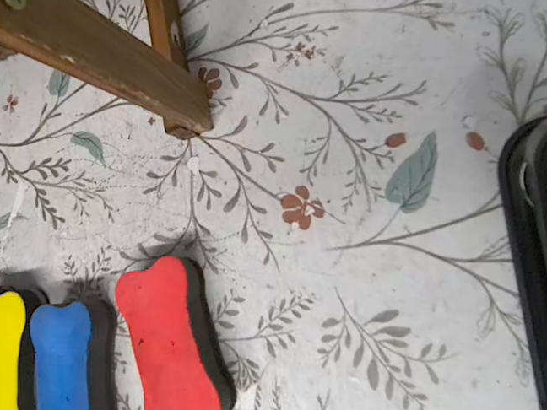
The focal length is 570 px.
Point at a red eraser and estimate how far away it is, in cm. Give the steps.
Pixel: (186, 379)
Endpoints: (135, 357), (215, 334)
Size in pixels = √((215 - 135)² + (357 - 334)²) = 83 px
Physical size ≈ 3.8 cm
Depth = focal length × physical size / size in pixels = 570 × 3.8 / 83 = 26.1 cm
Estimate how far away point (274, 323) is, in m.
0.261
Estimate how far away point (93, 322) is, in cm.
27.6
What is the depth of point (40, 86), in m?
0.336
